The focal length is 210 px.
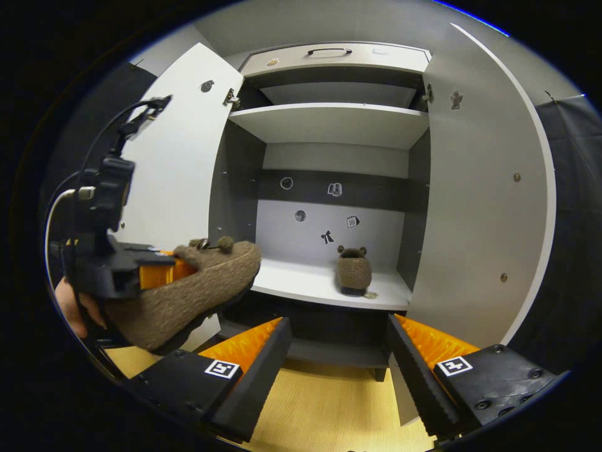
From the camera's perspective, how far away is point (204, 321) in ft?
1.31

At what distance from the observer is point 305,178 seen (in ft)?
2.12

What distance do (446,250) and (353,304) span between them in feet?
0.71

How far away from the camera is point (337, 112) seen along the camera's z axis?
0.39 metres

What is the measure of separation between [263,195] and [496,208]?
0.66 metres

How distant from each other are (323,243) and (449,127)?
52.7cm

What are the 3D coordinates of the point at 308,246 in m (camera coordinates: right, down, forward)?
(0.025, 0.077, 0.663)

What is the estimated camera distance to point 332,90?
0.49 m

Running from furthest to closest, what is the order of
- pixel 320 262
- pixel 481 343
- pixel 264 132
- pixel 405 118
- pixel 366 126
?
pixel 320 262, pixel 264 132, pixel 366 126, pixel 405 118, pixel 481 343

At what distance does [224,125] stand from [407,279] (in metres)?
0.65

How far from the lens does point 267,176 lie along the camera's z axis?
0.68 metres

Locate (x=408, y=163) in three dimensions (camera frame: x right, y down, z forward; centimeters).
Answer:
(33.8, -23.5, 54.6)

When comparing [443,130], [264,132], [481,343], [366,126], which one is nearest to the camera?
[481,343]

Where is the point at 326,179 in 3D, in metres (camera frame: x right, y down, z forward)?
(0.079, -0.170, 0.627)

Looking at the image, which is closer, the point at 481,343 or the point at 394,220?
the point at 481,343

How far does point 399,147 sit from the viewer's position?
536mm

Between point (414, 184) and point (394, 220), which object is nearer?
point (414, 184)

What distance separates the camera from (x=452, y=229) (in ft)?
0.69

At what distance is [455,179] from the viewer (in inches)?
8.00

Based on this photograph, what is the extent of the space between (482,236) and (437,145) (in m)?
0.22

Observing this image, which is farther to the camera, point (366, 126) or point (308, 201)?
point (308, 201)

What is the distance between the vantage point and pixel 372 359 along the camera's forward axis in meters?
0.36

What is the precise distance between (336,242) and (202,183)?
1.457 ft
